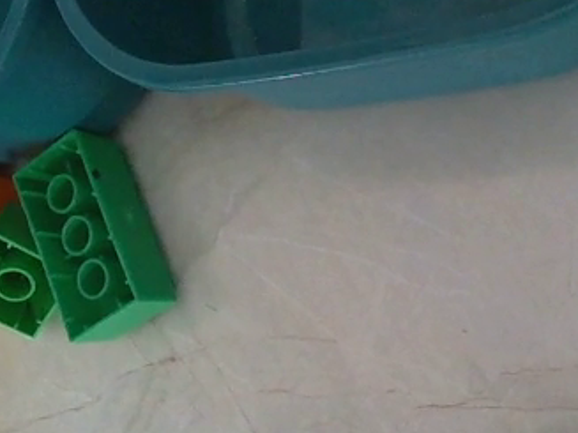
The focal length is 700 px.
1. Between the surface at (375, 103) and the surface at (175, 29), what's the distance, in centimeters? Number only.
6
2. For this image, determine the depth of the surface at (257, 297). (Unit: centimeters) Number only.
23
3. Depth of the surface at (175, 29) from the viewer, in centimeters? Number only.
22
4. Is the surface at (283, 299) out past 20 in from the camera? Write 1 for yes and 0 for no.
0
